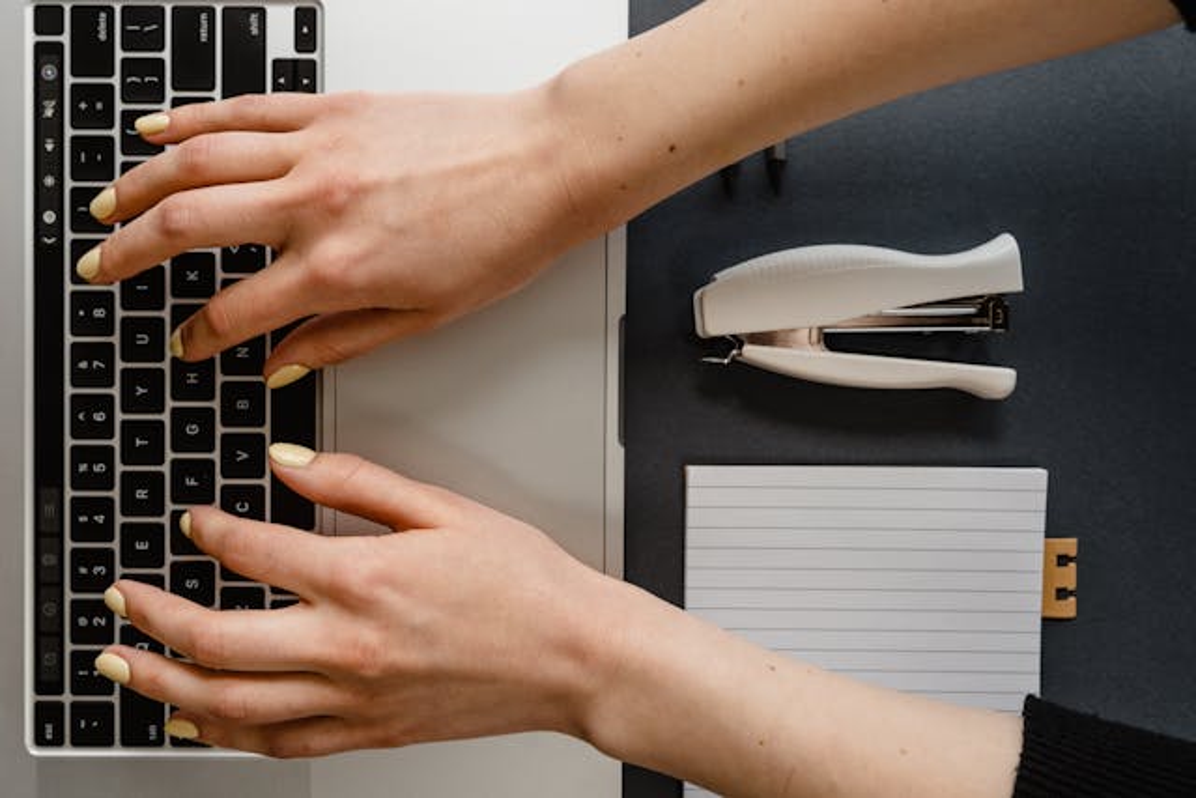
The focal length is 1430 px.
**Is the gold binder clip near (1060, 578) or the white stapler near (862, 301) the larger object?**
white stapler

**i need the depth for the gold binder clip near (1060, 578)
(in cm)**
52.9

